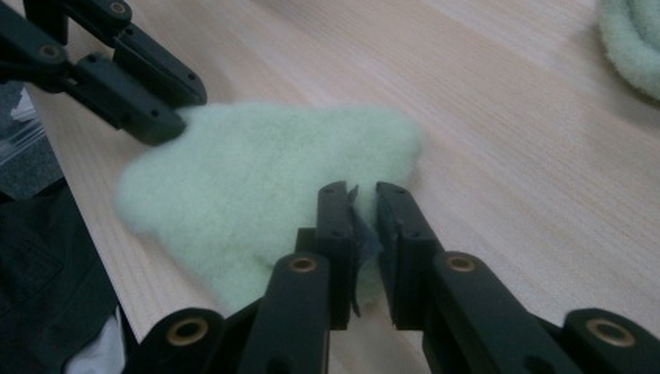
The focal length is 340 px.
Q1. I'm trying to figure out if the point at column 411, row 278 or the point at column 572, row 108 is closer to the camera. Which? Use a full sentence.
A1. Of the point at column 411, row 278 and the point at column 572, row 108, nearest the camera position is the point at column 411, row 278.

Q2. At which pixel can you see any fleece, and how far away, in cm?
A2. column 257, row 179, 12.5 cm

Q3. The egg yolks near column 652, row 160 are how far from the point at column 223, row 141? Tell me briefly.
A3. I can't spot any egg yolks.

